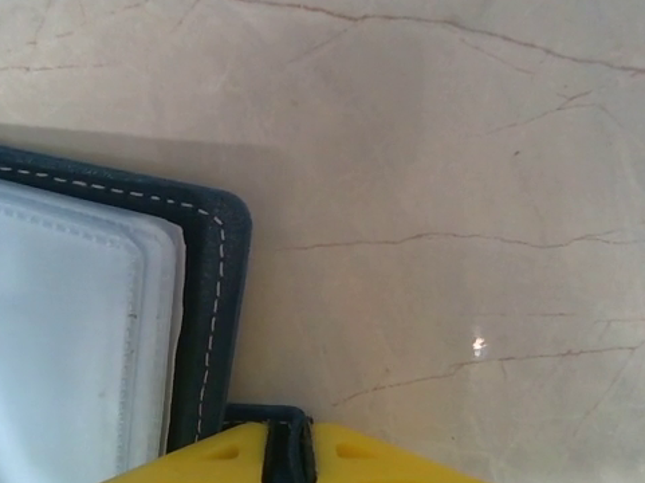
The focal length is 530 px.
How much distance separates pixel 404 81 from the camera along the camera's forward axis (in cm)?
7.8

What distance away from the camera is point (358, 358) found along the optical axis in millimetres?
89

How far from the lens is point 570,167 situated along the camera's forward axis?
0.267ft

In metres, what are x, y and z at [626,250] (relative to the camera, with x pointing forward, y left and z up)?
(0.085, -0.047, -0.001)

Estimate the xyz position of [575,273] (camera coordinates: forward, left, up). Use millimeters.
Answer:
(86, -40, -5)

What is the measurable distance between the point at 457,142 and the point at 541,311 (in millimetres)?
31

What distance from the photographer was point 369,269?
8.5 centimetres

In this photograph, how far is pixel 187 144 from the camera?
3.14 inches

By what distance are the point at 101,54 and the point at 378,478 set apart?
72 mm

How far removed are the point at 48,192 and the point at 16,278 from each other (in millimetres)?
15

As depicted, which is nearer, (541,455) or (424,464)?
(424,464)

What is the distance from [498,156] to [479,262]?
1.7cm

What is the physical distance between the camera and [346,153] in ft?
0.264

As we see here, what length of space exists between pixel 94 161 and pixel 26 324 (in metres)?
0.029

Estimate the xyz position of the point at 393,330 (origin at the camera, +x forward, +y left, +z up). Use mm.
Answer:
(88, -12, -15)

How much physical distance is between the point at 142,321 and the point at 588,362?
0.073 meters

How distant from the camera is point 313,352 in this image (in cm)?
8.9

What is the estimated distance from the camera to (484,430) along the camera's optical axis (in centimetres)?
9.3

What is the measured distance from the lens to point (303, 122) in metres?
0.079
